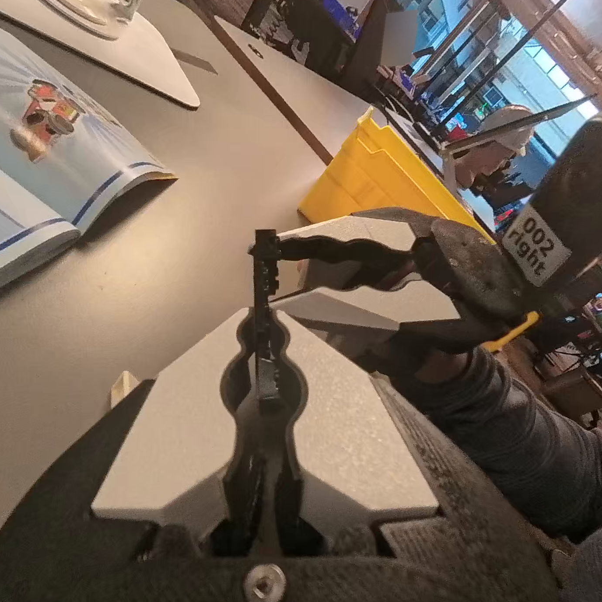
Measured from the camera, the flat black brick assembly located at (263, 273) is 15 cm away.
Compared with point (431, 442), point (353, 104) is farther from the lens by 110 cm.
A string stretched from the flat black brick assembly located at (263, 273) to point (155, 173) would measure 13 cm.
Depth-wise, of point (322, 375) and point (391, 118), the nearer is point (322, 375).
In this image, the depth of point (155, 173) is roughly 23 cm.
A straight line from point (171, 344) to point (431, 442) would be 14 cm long.
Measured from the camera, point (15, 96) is 17 cm away.
